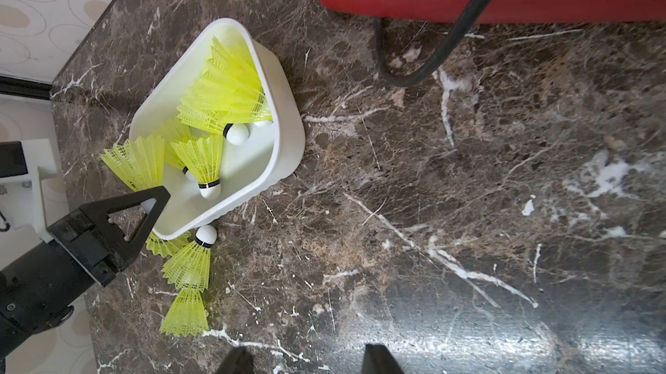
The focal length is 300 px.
Which side should I shove the shuttlecock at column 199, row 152 from, right or left, so it slides out of the frame across the closer side edge?

Right.

Should an alarm that triggers when the shuttlecock is left of the gripper in the camera view stay silent?

No.

